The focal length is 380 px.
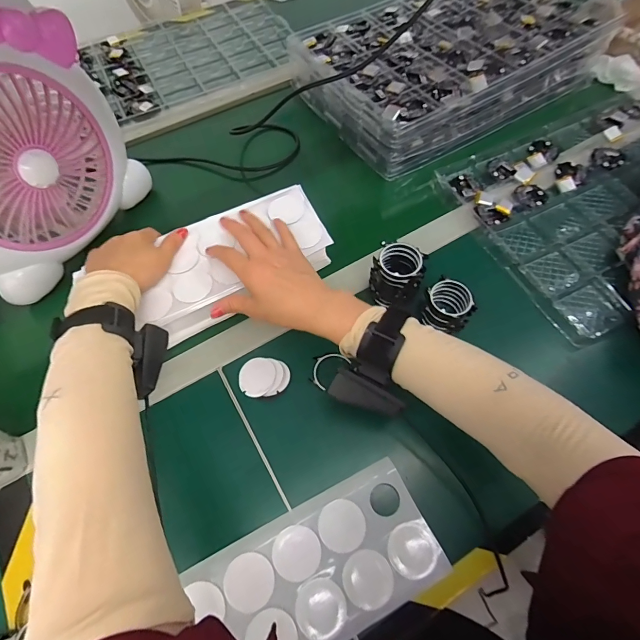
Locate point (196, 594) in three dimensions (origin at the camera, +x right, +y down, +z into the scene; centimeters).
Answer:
(-10.5, 23.4, 32.2)

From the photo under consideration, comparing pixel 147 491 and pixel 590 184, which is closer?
pixel 147 491

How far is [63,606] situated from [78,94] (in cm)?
49.3

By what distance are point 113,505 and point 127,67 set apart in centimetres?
78.9

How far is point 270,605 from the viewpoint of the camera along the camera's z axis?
323 millimetres

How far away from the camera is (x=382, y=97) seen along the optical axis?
54.3 centimetres

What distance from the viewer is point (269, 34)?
751 millimetres

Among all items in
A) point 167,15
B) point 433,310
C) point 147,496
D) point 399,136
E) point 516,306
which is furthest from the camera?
point 167,15

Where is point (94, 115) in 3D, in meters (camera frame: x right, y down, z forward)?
(-0.271, -0.245, 0.454)

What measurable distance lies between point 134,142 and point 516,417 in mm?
686

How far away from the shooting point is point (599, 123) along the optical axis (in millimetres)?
599

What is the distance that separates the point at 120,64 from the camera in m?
0.714

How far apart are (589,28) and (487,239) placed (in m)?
0.381

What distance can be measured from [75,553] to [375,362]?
0.795 feet

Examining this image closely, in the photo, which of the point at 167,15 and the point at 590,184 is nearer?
the point at 590,184

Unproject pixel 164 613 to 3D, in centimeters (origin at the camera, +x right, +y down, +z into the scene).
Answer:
(-8.1, 15.2, 19.6)

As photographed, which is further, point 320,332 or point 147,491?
point 320,332

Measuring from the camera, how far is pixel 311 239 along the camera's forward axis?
442 mm

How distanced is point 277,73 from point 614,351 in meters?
0.683

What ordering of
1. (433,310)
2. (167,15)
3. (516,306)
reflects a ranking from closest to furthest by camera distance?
(433,310), (516,306), (167,15)

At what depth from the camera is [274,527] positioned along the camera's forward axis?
13.82 inches

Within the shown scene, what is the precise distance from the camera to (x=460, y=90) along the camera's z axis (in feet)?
1.801

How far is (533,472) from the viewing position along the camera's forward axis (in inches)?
11.11
